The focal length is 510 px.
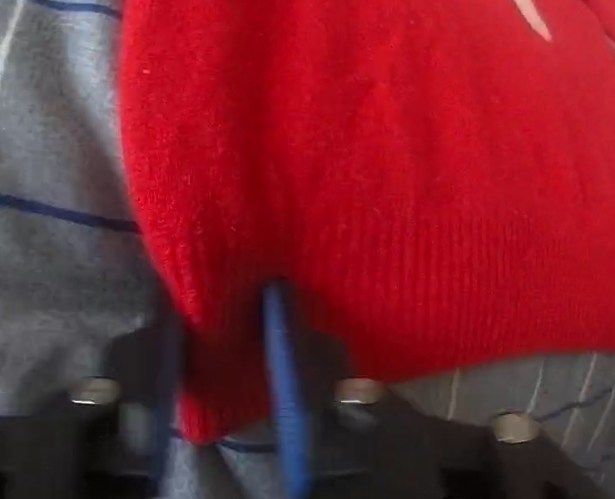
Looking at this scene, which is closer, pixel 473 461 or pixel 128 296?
pixel 473 461

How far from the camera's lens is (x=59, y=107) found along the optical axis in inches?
3.91

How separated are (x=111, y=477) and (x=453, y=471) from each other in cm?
5.1

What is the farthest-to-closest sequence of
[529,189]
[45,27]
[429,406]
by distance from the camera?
[529,189]
[429,406]
[45,27]

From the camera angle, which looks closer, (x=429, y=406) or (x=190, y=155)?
(x=190, y=155)

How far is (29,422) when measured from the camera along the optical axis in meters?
0.069

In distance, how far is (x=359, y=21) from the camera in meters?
0.149

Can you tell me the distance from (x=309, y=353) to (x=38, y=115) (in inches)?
2.95

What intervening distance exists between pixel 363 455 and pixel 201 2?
107mm

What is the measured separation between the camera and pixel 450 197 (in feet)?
0.489

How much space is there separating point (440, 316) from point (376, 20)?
9.4cm

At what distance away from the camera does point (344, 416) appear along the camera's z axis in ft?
0.268

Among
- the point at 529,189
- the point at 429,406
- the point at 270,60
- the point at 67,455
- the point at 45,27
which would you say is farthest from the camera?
the point at 529,189

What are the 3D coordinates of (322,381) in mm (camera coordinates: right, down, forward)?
(3, 23, 89)

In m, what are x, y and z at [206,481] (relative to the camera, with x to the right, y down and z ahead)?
(-0.023, 0.060, 0.119)

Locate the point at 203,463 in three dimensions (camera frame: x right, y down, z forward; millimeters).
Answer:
(-23, 54, 118)

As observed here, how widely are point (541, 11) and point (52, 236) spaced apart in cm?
27.9

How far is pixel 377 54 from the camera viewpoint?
14.8 centimetres

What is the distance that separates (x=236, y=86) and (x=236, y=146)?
0.016m

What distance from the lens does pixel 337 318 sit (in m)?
0.127

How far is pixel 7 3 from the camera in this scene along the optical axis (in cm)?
9.6

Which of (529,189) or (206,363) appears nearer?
(206,363)

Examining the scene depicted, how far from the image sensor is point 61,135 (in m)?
0.099
